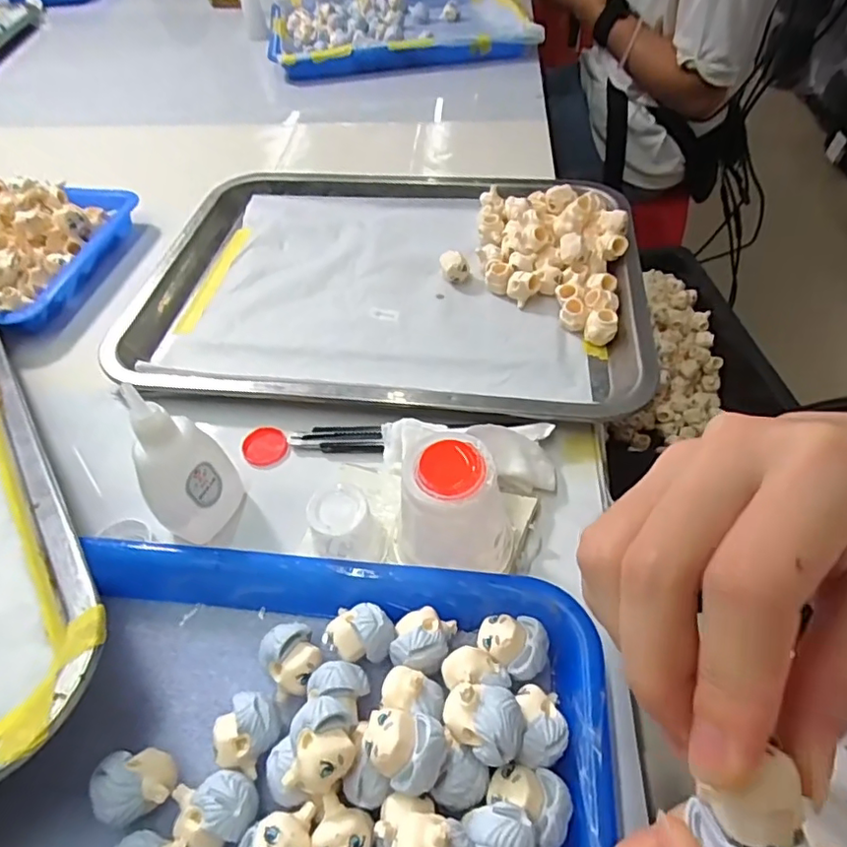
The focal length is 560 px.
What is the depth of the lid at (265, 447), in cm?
33.1
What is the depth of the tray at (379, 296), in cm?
41.3
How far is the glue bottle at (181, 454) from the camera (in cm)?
27.3
